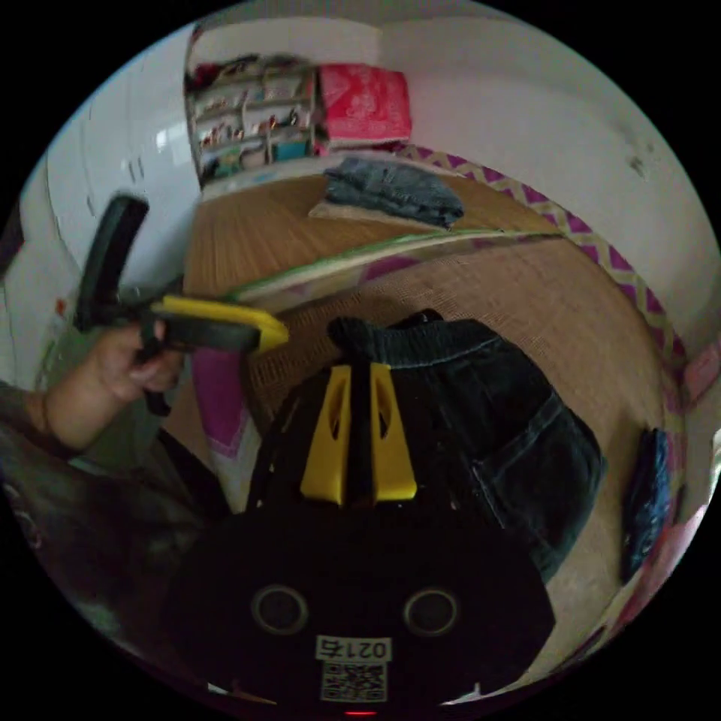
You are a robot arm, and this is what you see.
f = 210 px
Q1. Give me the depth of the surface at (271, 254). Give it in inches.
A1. Approx. 18.2in

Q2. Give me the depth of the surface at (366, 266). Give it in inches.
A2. Approx. 18.7in

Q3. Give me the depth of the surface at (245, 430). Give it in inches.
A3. Approx. 10.8in

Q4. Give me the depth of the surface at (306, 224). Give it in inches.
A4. Approx. 21.6in

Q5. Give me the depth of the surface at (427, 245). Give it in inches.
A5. Approx. 20.5in

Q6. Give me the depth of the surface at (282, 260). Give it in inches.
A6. Approx. 17.6in

